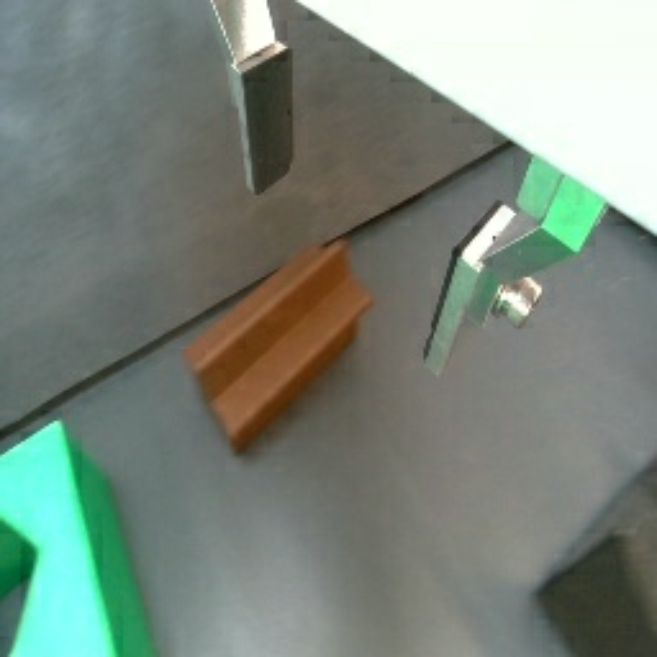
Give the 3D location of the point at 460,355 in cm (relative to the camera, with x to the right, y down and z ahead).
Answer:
(9.1, 1.2, 26.1)

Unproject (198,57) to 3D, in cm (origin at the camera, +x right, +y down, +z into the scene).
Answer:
(-7.9, -13.3, 25.8)

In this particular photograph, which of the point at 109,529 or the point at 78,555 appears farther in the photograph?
the point at 109,529

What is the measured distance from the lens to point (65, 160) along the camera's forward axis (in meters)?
0.236

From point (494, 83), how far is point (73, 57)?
25.6cm

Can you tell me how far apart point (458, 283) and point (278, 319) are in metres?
0.127

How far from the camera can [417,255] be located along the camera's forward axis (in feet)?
0.999

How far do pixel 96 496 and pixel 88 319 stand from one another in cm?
9.0

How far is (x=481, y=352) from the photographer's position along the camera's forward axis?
0.262 metres

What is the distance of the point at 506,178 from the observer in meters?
0.345

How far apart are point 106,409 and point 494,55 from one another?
0.254m

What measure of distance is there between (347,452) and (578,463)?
5.16 inches

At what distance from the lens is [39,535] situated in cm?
16.4

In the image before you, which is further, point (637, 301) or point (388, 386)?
point (637, 301)

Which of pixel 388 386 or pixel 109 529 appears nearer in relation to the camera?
pixel 109 529

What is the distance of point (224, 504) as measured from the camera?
22.0cm

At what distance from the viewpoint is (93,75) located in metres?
0.238

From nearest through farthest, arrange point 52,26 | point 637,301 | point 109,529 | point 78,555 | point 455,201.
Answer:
point 78,555
point 109,529
point 52,26
point 637,301
point 455,201

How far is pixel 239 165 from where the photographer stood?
274 millimetres

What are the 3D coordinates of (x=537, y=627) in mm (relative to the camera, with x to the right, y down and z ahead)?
(103, 105, 189)

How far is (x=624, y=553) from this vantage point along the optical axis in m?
0.137

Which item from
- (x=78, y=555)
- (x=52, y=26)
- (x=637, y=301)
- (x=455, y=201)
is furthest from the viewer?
(x=455, y=201)

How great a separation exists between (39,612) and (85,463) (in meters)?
0.061
